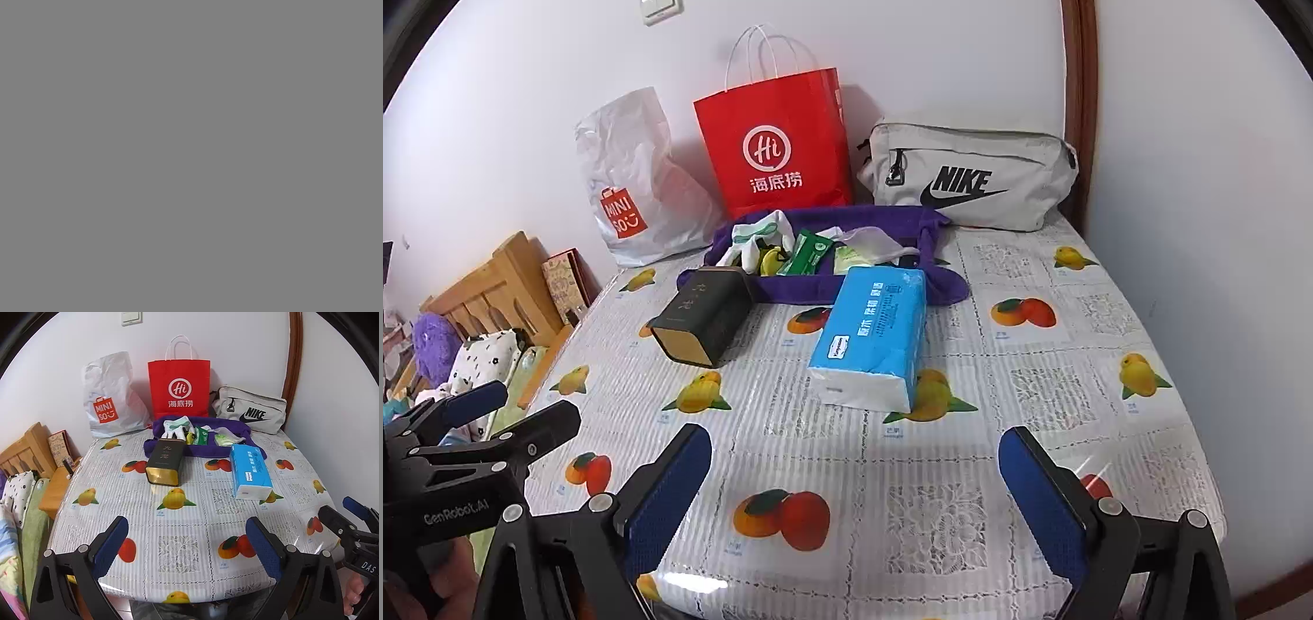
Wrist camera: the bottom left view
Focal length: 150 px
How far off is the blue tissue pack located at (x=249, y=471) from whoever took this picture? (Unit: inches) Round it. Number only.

13

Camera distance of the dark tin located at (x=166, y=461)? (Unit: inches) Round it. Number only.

13

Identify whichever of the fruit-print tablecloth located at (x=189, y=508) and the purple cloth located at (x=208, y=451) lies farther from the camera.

purple cloth

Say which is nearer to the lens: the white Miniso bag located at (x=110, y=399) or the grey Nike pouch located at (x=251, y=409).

white Miniso bag

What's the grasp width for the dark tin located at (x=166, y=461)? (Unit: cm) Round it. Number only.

8

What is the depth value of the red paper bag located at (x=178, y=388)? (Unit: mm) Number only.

474

